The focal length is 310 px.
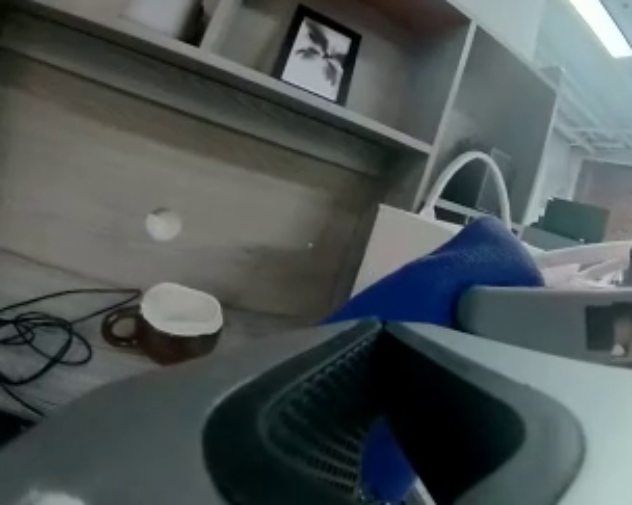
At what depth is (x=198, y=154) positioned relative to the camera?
1.430ft

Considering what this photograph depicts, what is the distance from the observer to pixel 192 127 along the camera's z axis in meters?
0.417

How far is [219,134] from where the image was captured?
43.1 centimetres

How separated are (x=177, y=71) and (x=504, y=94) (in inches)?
22.96

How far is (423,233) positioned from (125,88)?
0.415m

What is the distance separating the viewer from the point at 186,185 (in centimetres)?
44.9

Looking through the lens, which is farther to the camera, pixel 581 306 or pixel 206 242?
pixel 206 242

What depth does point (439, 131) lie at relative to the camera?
0.378 m

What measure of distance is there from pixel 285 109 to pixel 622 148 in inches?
225.23

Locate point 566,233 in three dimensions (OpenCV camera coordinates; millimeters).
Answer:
(2152, -55, 2217)

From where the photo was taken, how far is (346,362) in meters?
0.096

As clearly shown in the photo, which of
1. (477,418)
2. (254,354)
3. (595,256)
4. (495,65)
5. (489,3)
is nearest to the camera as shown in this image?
(477,418)

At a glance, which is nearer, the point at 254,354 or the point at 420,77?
the point at 254,354

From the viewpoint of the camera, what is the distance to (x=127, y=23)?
0.785ft

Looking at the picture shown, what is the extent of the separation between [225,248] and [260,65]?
28.4cm

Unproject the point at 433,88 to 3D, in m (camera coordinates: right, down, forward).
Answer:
(0.173, -0.243, 0.400)

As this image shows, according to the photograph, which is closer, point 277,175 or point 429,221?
point 429,221

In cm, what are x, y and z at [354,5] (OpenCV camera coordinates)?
(4.8, -39.1, 39.6)

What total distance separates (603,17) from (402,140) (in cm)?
222.8

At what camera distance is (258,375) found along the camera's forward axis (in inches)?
3.20

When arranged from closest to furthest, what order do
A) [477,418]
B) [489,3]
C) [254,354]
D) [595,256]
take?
[477,418], [254,354], [595,256], [489,3]

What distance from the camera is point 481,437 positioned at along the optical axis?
6.8 cm

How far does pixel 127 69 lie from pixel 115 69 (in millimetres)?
17
